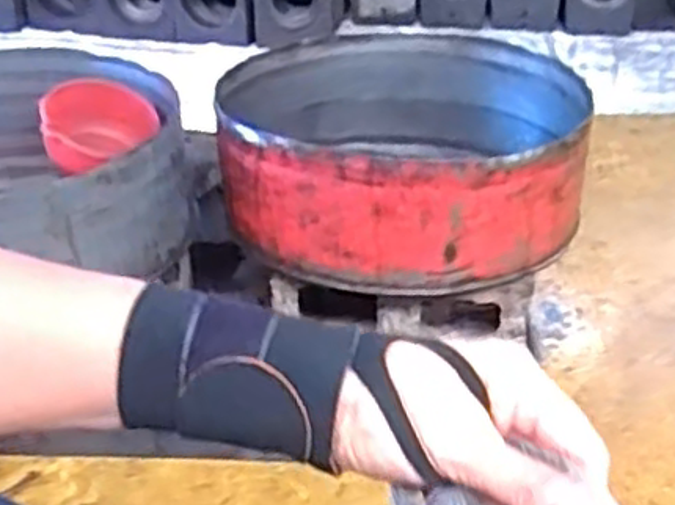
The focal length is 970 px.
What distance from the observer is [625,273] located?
5.469 ft

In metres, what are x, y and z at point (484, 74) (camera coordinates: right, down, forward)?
(0.245, -0.297, 1.619)

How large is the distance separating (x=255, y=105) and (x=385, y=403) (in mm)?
1337

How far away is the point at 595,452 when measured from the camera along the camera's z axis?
1.124 feet

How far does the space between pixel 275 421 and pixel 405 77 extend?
136.2cm

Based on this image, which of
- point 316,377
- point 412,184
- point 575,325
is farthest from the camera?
point 575,325

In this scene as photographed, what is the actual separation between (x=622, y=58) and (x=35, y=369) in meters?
2.41

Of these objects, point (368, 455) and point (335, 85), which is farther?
point (335, 85)

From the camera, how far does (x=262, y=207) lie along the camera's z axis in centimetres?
134.4

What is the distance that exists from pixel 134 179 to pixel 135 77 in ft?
1.26

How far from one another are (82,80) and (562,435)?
1.38 m

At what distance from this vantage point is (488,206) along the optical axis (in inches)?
48.96

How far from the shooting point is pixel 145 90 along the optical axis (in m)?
1.61

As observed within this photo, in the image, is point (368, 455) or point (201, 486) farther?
point (201, 486)

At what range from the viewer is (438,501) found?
362mm

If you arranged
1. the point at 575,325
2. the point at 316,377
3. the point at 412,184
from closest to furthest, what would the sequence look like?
the point at 316,377 → the point at 412,184 → the point at 575,325

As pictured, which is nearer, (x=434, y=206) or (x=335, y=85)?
(x=434, y=206)

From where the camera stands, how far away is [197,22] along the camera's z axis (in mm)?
2856

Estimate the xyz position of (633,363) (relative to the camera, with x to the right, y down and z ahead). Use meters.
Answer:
(0.449, 0.168, 1.439)

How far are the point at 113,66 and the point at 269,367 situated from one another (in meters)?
1.36

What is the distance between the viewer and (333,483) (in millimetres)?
1243

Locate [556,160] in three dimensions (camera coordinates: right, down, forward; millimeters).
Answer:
(290, -122, 1272)

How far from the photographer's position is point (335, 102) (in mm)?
1680
